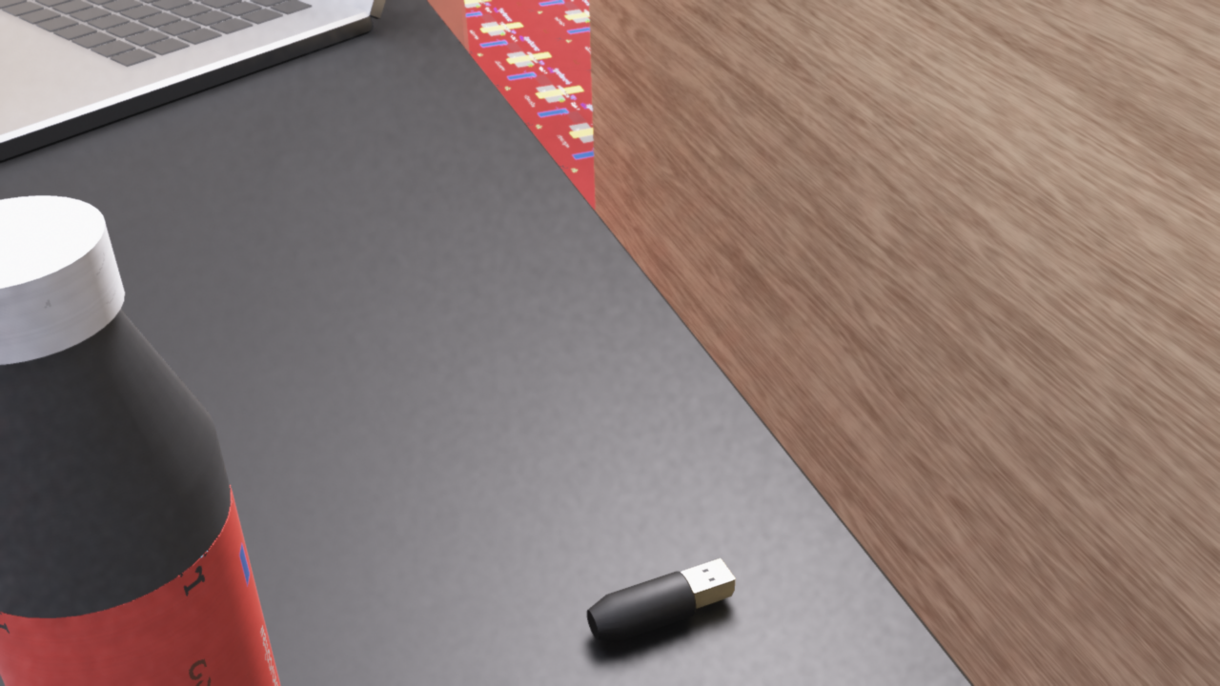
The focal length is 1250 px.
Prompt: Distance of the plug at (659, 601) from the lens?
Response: 31.0 centimeters

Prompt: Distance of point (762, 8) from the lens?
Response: 84.1 centimeters

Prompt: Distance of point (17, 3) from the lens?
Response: 69.1 centimeters

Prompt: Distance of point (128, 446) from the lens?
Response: 20.2 centimeters

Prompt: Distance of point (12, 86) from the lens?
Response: 59.2 centimeters

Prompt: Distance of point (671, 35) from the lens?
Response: 100.1 centimeters

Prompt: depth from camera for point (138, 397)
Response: 20.4 centimeters

